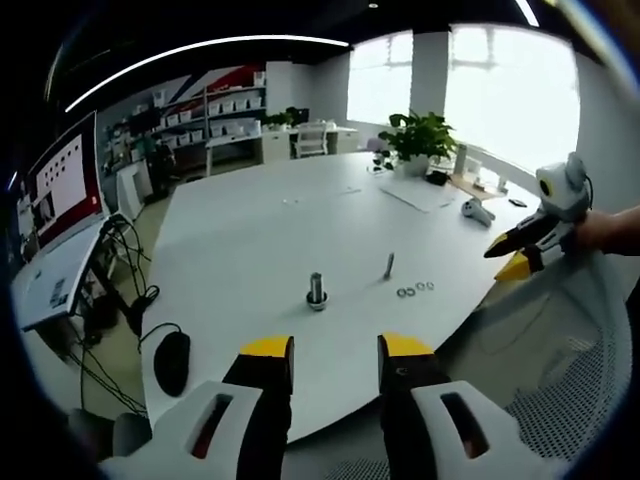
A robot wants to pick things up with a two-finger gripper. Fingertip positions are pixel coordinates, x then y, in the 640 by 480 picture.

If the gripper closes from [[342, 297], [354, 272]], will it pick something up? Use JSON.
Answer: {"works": false, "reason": "misses"}

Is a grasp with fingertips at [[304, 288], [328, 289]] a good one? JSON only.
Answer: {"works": true}

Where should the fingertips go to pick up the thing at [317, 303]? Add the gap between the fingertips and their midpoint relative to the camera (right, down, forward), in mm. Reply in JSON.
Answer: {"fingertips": [[298, 291], [334, 288]], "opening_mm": 58, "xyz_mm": [-26, 78, 339]}

